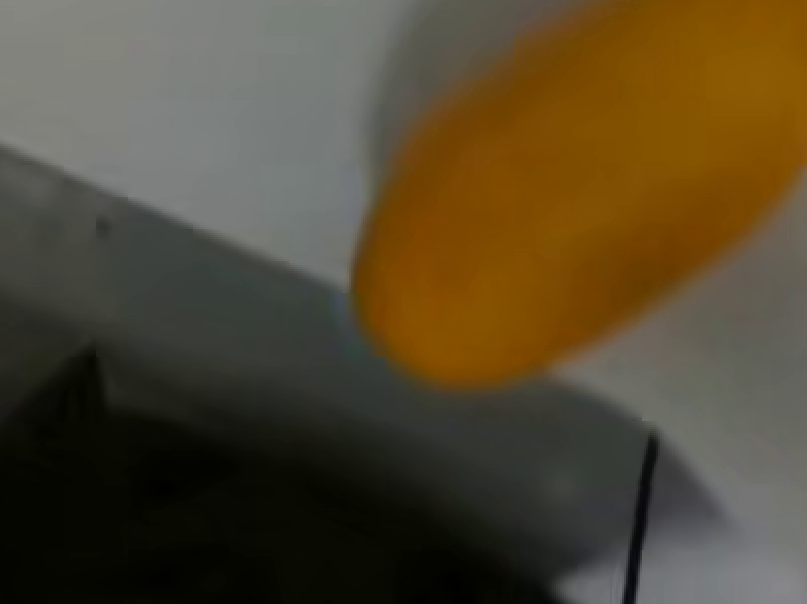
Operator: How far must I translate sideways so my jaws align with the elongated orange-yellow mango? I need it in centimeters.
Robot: Right 1.2 cm
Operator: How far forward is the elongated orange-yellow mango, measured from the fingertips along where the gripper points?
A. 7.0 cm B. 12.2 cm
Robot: B. 12.2 cm
